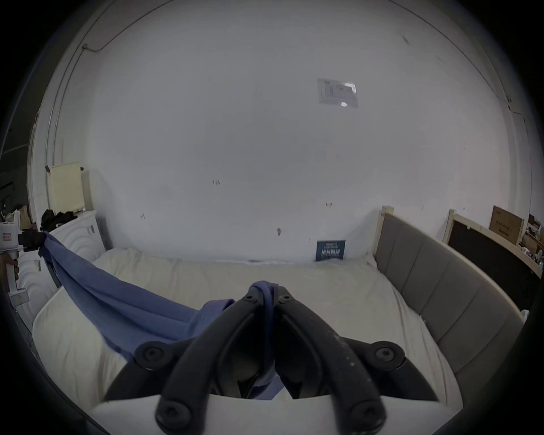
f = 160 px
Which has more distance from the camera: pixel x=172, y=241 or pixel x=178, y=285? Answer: Farther: pixel x=172, y=241
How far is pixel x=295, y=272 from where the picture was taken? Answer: It's about 79.7 cm away.
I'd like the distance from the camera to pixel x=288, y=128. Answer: 72.7 cm.
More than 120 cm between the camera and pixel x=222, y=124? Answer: No
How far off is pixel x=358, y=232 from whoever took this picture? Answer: Close to 86.3 cm.
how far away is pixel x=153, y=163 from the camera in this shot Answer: That's 80.5 cm.
